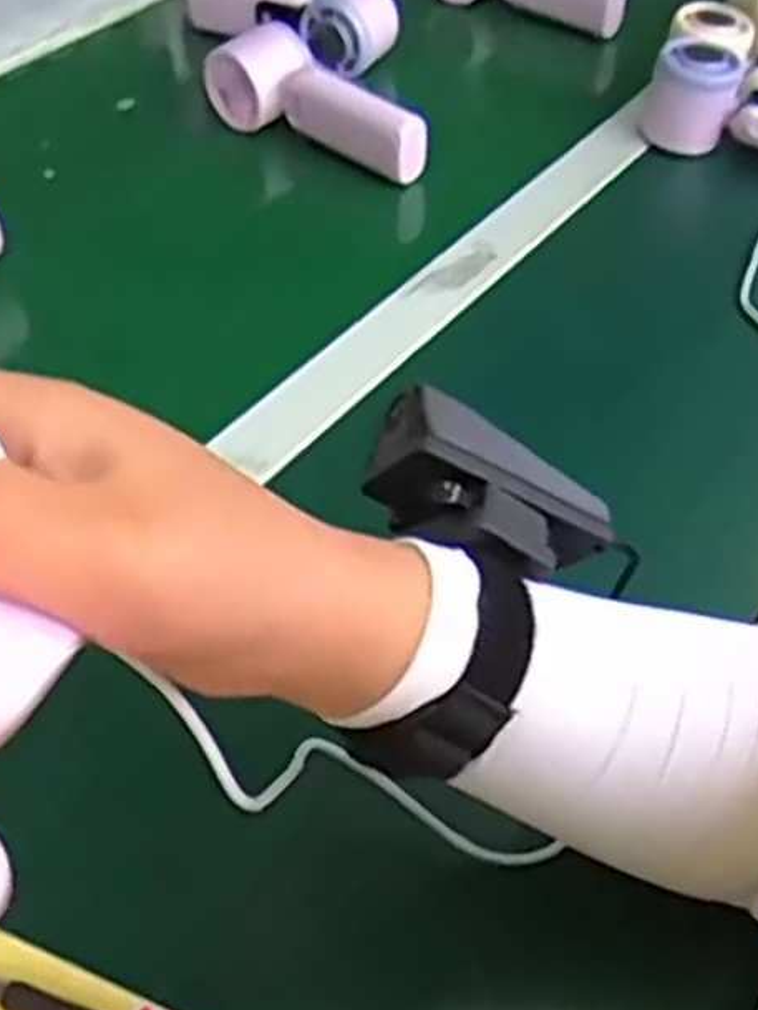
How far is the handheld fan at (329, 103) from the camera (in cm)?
72.8
